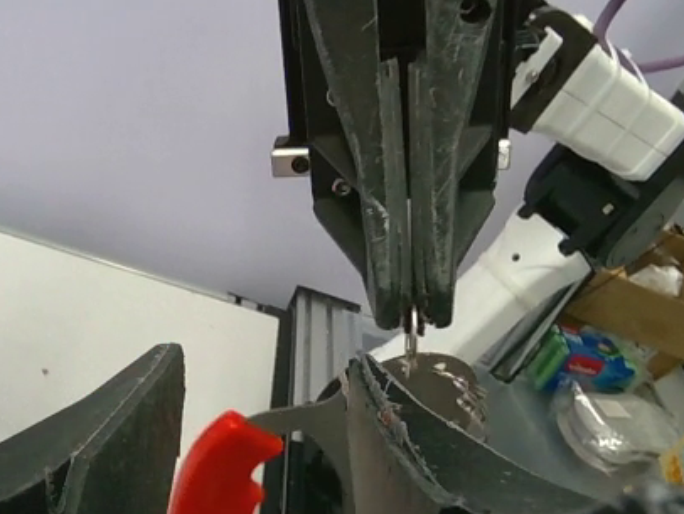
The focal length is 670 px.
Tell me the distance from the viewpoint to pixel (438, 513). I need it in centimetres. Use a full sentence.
From the lens, pixel (438, 513) is about 6.4 centimetres away.
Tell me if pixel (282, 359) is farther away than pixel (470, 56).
yep
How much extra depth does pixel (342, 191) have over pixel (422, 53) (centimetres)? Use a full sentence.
The depth of pixel (342, 191) exceeds that of pixel (422, 53) by 3.2 centimetres.
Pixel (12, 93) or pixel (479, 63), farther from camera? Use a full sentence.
Comparing how far pixel (12, 93) and pixel (479, 63) are from the camera, the farther is pixel (12, 93).
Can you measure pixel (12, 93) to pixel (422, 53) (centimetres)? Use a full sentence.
Measured in 3D, the distance from pixel (12, 93) to pixel (422, 53) is 69.4 centimetres.
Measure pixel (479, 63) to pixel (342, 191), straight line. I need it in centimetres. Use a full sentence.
As the crow flies, pixel (479, 63) to pixel (342, 191) is 5.8 centimetres.
